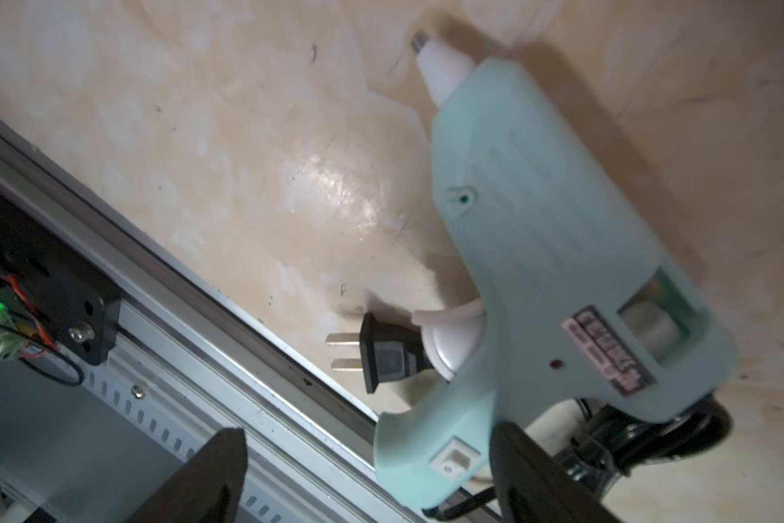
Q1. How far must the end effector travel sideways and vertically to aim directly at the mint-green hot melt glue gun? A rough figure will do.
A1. Right by 6 cm; up by 4 cm.

